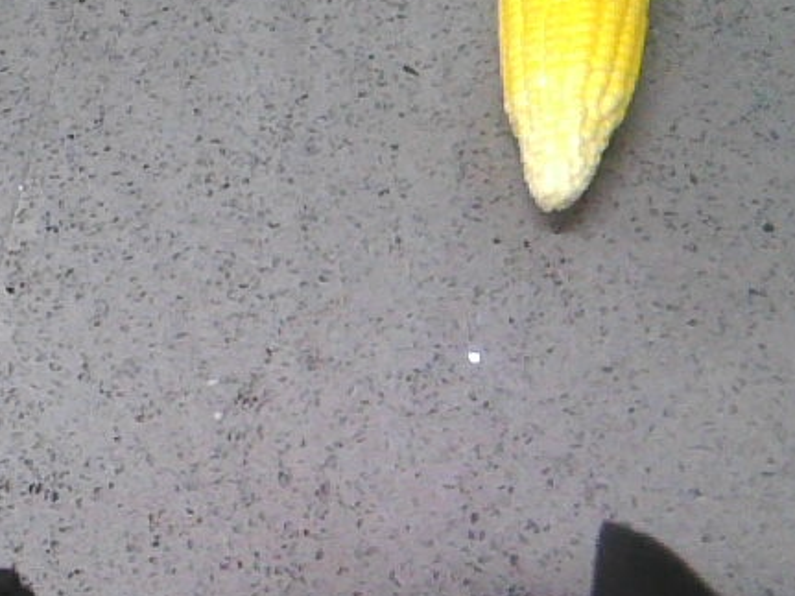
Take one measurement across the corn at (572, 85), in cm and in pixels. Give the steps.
Physical size ≈ 4.0 cm
Edges: (502, 85), (637, 85)
Apparent size = 637 − 502 = 135 px
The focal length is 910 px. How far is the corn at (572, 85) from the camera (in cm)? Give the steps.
Depth = focal length × physical size ÷ apparent size = 910 × 4.0 ÷ 135 = 27.0 cm
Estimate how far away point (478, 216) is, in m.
0.29
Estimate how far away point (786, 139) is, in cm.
30.1
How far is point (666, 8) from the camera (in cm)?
32.9
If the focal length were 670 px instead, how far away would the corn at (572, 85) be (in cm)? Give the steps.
Depth = focal length × physical size ÷ apparent size = 670 × 4.0 ÷ 135 = 19.9 cm
